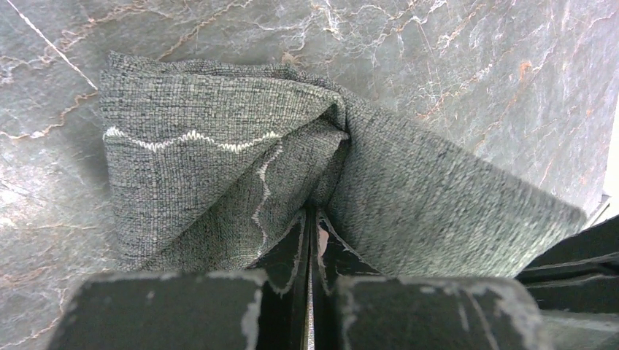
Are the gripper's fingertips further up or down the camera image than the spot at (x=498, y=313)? up
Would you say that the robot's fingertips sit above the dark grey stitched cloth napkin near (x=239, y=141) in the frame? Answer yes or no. no
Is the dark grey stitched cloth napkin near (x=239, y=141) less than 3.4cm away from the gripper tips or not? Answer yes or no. no
